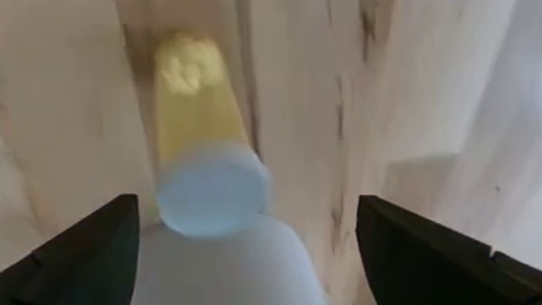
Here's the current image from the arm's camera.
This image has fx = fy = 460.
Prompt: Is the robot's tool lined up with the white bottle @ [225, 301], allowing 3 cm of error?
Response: No.

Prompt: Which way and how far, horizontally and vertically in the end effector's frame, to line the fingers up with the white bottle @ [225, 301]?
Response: 0.01 m left / 0.06 m down.

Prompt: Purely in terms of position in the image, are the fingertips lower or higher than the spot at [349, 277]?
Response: Higher.

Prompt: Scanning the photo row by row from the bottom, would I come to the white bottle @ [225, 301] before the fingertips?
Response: Yes.

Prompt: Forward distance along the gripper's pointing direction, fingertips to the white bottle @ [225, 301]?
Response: Roughly 0.04 m.

